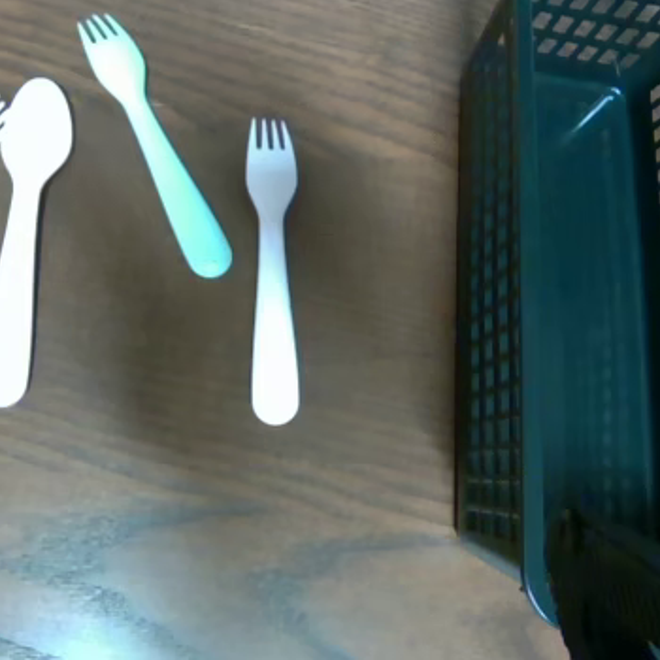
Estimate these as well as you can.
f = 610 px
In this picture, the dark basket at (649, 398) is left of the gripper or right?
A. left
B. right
B
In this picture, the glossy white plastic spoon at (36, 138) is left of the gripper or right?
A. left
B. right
A
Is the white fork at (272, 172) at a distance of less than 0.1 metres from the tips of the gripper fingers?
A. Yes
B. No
B
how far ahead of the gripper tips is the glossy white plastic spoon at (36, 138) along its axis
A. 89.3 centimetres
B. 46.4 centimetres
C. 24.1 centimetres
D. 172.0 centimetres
C
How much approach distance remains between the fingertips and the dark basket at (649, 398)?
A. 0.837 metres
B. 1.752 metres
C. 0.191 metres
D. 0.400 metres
C
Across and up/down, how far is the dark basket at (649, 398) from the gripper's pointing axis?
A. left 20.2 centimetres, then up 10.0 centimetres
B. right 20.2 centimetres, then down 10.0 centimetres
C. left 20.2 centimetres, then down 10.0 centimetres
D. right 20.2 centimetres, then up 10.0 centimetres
B
